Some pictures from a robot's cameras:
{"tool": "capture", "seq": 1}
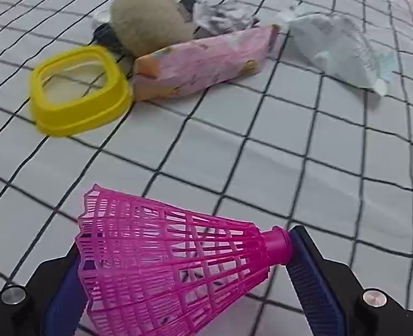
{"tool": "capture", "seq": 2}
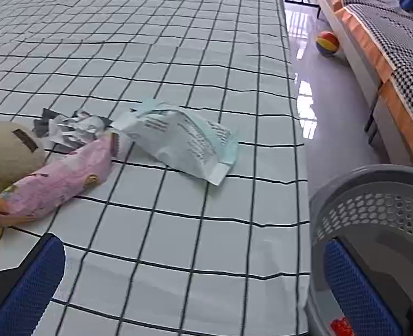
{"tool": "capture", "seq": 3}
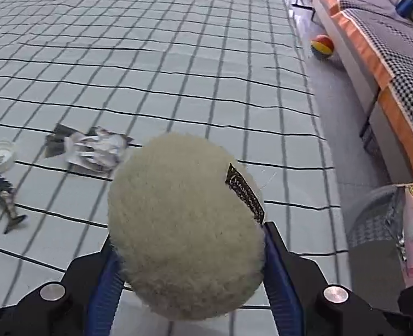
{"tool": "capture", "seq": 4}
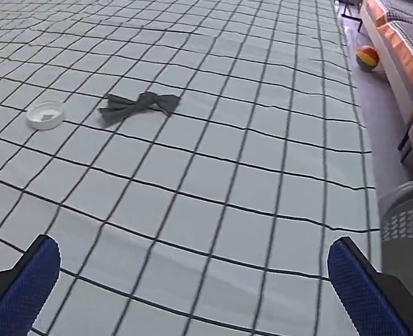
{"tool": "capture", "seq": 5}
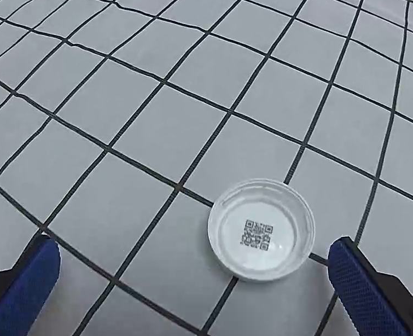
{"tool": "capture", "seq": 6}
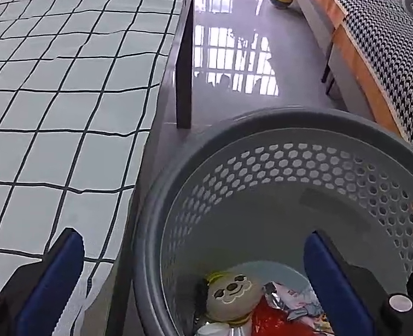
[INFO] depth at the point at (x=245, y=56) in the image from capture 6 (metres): 1.630
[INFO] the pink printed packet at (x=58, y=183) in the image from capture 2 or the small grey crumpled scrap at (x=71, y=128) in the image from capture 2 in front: pink printed packet
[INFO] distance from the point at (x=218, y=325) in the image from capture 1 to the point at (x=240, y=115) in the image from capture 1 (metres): 0.135
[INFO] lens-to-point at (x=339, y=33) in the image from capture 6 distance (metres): 1.097
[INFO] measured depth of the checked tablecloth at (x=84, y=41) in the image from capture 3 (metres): 0.473
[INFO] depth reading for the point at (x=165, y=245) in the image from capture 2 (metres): 0.244
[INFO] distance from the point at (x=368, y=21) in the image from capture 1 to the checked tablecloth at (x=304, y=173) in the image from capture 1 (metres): 0.256
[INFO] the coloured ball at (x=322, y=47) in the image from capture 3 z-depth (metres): 2.089
